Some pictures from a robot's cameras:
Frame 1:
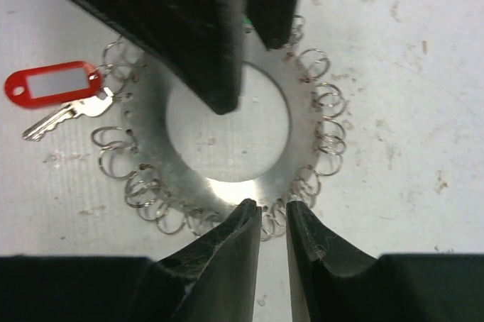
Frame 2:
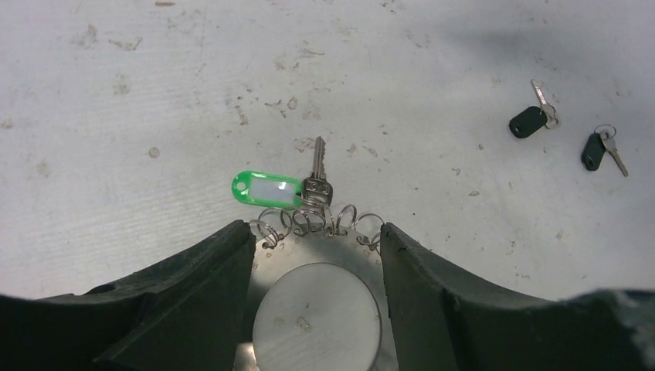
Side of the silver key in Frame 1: left.
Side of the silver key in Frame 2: right.
